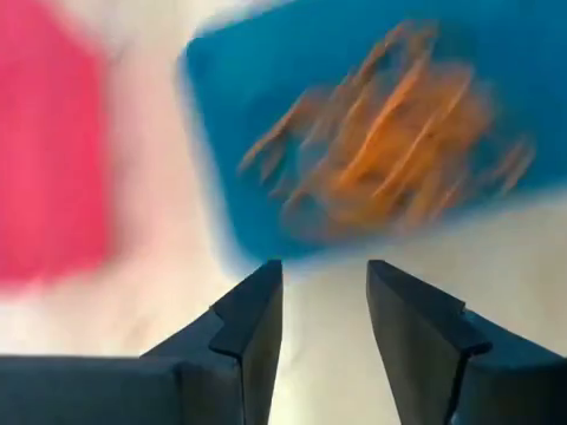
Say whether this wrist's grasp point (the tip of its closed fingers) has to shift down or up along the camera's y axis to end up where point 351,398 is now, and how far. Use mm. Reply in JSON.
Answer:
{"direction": "down", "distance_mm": 91}

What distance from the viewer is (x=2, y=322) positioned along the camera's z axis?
28.4cm

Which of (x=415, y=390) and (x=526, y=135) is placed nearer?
(x=415, y=390)

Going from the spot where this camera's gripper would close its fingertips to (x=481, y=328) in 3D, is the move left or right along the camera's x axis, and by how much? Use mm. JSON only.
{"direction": "right", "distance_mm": 21}

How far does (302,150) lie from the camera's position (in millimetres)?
236

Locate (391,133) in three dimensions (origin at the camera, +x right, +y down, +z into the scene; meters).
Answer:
(0.058, -0.042, 0.203)

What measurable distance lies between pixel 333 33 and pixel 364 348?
0.604 ft

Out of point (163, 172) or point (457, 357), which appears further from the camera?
point (163, 172)

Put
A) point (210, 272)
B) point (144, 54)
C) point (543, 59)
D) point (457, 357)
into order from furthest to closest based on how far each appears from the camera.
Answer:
point (144, 54)
point (210, 272)
point (543, 59)
point (457, 357)

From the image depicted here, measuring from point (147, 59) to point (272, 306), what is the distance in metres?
0.249

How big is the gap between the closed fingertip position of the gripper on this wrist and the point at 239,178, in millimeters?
119

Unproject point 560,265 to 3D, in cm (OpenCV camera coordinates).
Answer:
(15.4, 2.9, 20.7)

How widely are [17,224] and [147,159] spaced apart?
4.48 inches

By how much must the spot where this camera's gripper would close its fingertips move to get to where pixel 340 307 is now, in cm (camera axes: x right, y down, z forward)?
(2.2, 3.8, 12.3)

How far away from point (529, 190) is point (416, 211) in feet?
0.202

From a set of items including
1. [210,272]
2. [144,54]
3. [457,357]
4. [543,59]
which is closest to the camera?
[457,357]

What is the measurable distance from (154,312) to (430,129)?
0.208 m

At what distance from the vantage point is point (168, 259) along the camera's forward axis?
10.19 inches

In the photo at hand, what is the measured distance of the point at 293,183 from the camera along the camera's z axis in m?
0.237

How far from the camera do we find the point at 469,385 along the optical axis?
0.194 feet

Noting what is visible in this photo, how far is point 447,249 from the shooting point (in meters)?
0.220

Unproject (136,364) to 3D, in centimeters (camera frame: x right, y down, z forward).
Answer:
(-1.4, 1.4, 3.5)

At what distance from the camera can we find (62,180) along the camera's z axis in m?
0.280

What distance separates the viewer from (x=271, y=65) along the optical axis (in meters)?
0.228

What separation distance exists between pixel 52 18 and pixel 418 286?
0.973ft

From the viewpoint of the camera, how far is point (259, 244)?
0.203 metres

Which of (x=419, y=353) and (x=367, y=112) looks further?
(x=367, y=112)
